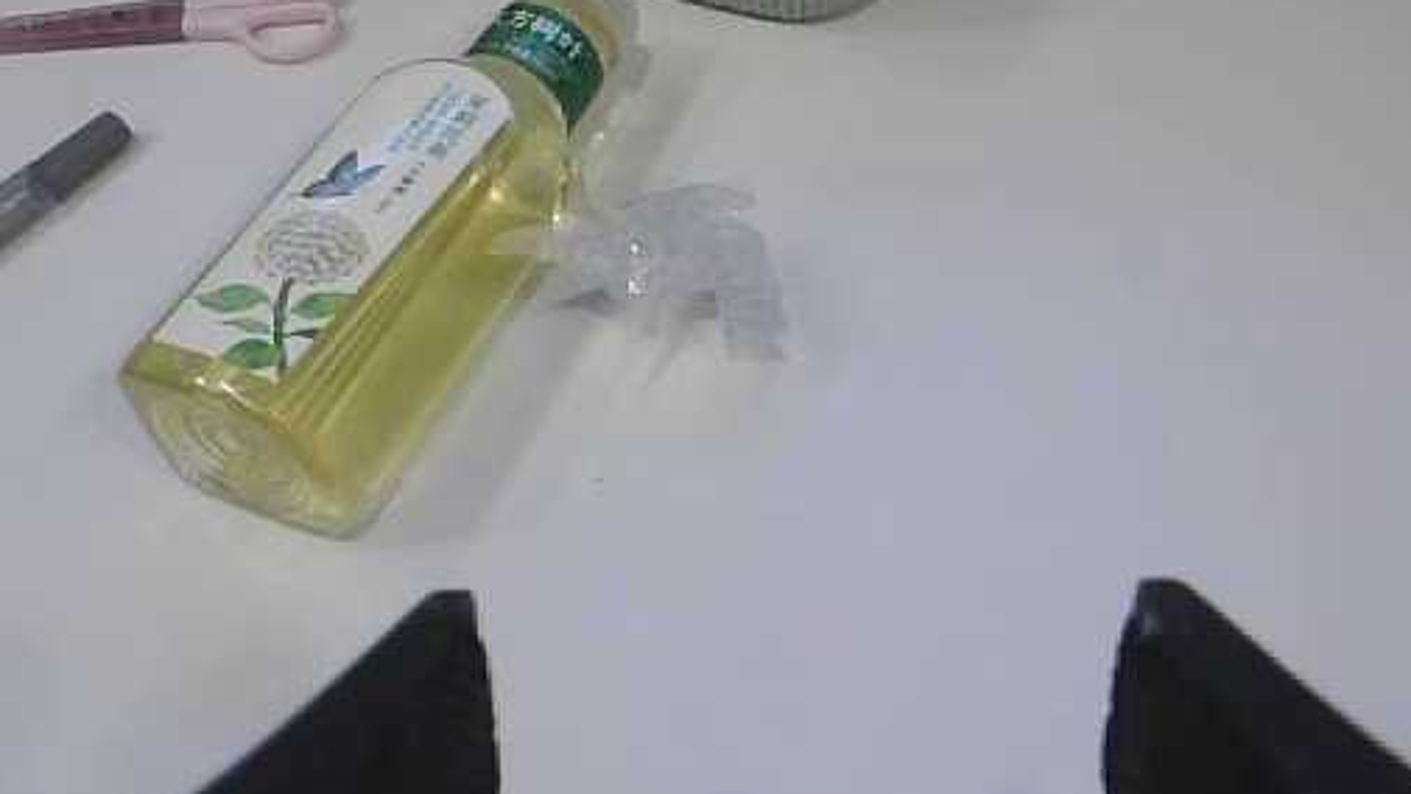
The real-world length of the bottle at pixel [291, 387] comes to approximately 20.4 cm.
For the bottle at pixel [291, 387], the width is 7.1 cm.
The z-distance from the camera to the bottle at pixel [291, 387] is 33.5 cm.
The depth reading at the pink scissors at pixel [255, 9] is 50.0 cm.
